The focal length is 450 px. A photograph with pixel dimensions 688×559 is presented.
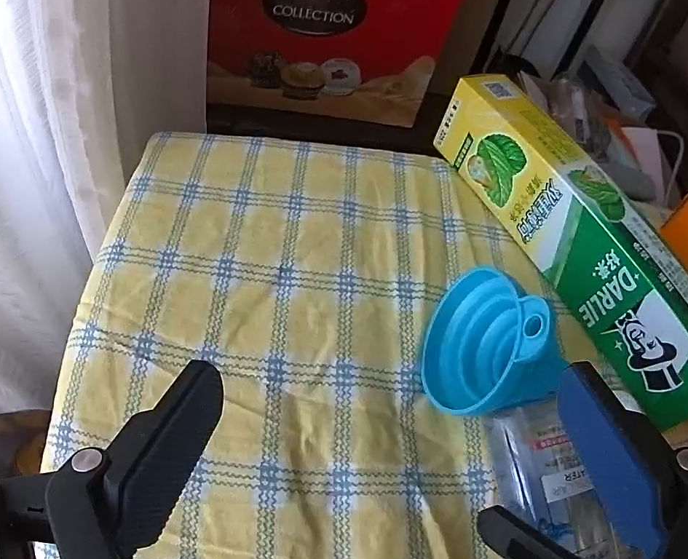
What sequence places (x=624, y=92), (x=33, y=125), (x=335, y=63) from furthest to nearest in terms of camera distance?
(x=624, y=92) → (x=335, y=63) → (x=33, y=125)

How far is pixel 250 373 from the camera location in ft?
0.613

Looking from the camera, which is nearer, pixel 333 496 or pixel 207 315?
pixel 333 496

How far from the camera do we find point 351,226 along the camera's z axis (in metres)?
0.237

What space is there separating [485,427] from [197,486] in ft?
0.411

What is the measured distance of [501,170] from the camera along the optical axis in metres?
0.243

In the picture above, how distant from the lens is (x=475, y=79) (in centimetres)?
24.6

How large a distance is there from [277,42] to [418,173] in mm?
317

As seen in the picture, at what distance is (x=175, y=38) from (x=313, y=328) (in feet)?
1.010

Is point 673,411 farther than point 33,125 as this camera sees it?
No

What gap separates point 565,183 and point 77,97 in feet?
0.844

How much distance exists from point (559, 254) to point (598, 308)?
0.123 ft

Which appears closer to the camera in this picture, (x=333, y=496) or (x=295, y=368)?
(x=333, y=496)

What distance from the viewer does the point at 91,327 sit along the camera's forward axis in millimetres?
183

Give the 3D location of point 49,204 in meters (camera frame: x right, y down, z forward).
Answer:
(-0.223, -0.051, 0.281)

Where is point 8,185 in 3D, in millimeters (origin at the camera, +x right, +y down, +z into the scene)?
(-220, -54, 227)

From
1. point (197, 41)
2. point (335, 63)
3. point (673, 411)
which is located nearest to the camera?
point (673, 411)

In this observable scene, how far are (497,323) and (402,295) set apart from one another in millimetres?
53

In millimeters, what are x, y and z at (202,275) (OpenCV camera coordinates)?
(-67, -1, 207)

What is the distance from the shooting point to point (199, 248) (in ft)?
0.706

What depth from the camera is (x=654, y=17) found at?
748mm

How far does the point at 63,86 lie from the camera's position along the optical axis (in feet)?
0.592

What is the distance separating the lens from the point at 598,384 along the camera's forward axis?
0.093 m
